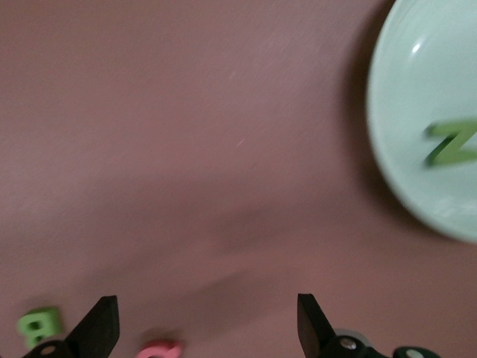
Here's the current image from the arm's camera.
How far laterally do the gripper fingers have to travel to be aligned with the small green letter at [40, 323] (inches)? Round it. 5 in to the left
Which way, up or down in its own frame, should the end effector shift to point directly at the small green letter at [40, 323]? down
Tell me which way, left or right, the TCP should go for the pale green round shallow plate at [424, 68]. right
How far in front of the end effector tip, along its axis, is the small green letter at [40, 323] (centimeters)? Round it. 6 cm
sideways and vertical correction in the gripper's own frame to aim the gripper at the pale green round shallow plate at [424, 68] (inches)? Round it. 6 in to the right; 5 in up
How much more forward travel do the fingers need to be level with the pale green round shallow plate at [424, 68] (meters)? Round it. 0.05 m
